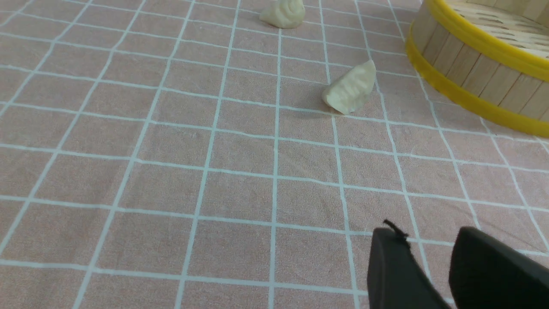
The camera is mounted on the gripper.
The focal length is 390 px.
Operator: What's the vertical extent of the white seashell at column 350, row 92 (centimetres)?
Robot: 1.6 cm
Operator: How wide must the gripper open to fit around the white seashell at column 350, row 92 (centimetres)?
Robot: 3.2 cm
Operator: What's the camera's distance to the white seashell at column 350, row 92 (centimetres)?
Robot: 34.3 cm
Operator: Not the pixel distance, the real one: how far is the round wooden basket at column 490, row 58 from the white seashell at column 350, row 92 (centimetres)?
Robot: 11.9 cm
